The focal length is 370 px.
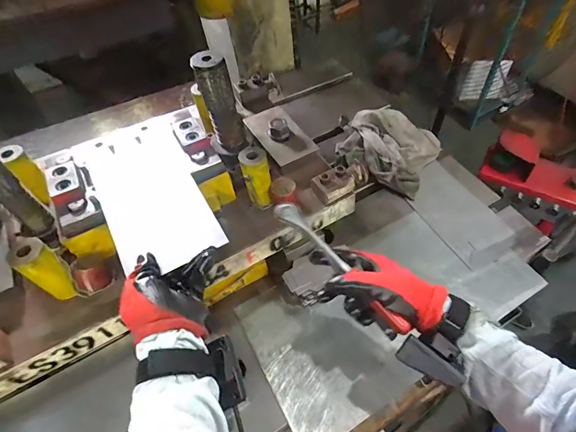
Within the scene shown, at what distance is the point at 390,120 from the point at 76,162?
623 mm

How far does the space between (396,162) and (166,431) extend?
631mm

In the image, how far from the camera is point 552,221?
116.0 cm

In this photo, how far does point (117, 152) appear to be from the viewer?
599mm

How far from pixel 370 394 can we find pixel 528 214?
3.357 ft

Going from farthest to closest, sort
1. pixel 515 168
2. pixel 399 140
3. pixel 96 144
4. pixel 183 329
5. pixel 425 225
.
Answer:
pixel 515 168 > pixel 399 140 > pixel 425 225 > pixel 96 144 > pixel 183 329

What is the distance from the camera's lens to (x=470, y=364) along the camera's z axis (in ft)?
1.179

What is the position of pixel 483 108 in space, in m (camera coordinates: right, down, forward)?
(1.421, -0.782, 2.490)

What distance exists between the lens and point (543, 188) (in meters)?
1.053

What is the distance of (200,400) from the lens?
34.2 centimetres

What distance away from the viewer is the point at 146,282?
15.90 inches

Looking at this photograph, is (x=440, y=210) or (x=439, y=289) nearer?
(x=439, y=289)

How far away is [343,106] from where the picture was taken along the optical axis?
1.027 m

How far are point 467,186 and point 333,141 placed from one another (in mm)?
333

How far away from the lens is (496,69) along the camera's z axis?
78.22 inches

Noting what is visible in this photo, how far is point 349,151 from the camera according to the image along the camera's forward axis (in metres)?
0.847

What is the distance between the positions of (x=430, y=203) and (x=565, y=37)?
6.651 feet

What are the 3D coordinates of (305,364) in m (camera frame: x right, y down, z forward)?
(0.030, 0.231, 0.571)

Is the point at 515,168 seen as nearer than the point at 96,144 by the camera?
No

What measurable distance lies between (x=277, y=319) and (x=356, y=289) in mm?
271

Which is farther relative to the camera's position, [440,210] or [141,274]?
[440,210]

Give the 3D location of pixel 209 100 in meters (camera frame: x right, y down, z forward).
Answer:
(-0.111, -0.169, 0.554)

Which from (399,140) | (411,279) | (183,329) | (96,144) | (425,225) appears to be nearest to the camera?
(183,329)
